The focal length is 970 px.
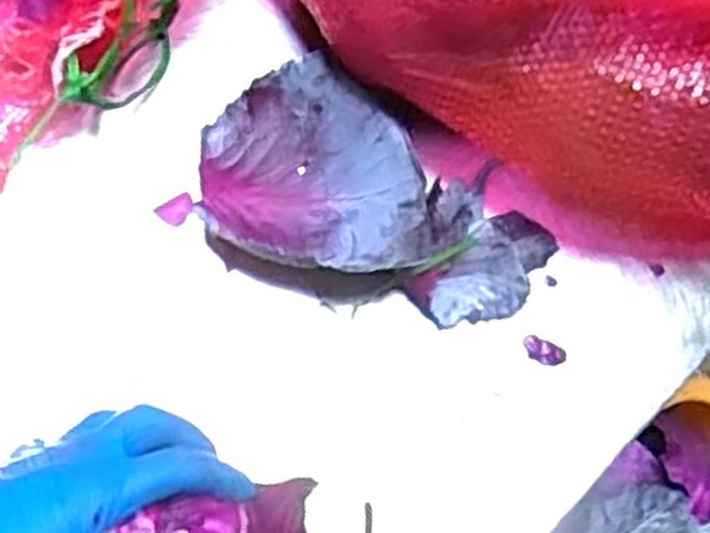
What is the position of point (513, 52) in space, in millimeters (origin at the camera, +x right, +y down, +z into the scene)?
(79, -108, 494)

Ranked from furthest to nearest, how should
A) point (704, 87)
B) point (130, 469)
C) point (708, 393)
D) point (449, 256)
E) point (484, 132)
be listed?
point (708, 393) → point (449, 256) → point (484, 132) → point (704, 87) → point (130, 469)

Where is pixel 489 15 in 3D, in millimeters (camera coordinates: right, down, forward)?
(63, -119, 465)

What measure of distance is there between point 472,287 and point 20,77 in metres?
0.279

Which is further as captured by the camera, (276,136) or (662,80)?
(276,136)

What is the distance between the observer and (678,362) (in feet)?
1.902

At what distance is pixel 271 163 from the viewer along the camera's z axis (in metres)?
0.577

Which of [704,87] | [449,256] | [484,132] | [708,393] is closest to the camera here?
[704,87]

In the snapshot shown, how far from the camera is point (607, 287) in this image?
1.939 feet

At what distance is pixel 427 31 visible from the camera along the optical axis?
0.482 m

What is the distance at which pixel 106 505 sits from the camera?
397mm

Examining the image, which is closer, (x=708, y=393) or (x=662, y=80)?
(x=662, y=80)

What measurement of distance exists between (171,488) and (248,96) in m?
0.252

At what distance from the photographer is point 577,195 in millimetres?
527

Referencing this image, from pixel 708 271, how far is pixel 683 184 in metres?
0.112

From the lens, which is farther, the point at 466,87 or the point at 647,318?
the point at 647,318

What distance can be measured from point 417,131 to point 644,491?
33.7 cm

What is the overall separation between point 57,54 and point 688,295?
38.9 centimetres

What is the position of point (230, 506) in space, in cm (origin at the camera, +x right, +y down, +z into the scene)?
(-5.6, 10.7, 43.2)

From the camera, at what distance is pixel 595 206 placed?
53.1 cm

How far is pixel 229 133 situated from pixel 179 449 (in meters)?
0.215

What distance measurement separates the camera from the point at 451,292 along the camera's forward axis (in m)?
0.570

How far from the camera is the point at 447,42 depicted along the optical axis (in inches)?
19.46
